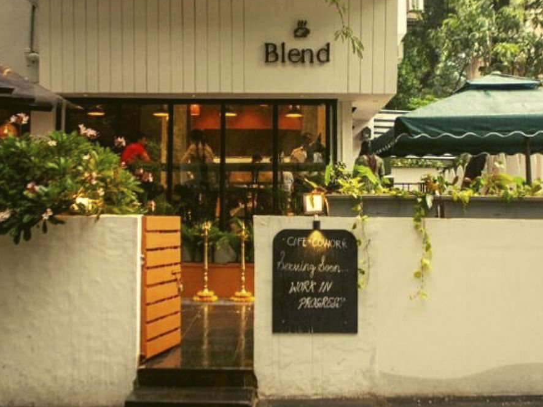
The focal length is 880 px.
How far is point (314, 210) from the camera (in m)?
7.961
